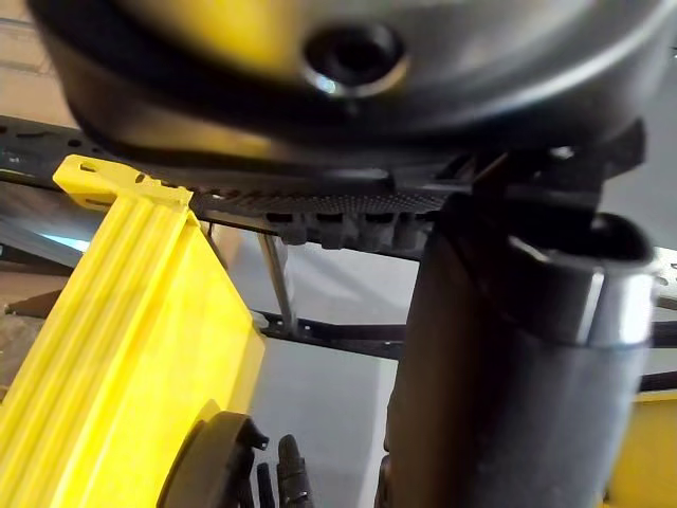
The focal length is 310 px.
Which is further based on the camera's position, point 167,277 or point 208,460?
point 208,460

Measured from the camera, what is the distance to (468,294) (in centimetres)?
5.3

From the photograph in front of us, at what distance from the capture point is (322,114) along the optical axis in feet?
0.148

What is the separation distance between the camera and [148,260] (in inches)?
7.53

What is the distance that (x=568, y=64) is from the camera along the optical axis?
0.130ft

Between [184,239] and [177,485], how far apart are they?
22.6 centimetres

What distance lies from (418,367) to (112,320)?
0.609ft

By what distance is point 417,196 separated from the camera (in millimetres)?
68

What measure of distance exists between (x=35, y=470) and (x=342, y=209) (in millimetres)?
203

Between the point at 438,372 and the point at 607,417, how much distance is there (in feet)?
0.086

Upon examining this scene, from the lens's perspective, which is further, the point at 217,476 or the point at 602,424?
the point at 217,476

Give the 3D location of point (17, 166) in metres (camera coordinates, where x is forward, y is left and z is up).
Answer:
(0.204, 0.221, 0.069)

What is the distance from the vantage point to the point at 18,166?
204mm

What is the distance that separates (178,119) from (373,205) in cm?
4.2

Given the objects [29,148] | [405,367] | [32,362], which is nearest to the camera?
[405,367]

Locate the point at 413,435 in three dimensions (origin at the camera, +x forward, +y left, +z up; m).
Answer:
(0.070, -0.013, -0.036)

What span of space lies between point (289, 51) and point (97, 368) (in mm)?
199

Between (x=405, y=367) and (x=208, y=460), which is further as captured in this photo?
(x=208, y=460)

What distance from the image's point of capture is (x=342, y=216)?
88mm

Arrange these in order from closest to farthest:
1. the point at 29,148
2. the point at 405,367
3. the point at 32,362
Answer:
the point at 405,367
the point at 32,362
the point at 29,148

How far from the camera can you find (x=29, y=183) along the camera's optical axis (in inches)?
8.13

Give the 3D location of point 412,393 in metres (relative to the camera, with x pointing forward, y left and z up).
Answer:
(0.069, -0.013, -0.027)

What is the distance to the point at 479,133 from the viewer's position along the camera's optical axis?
4.6 centimetres
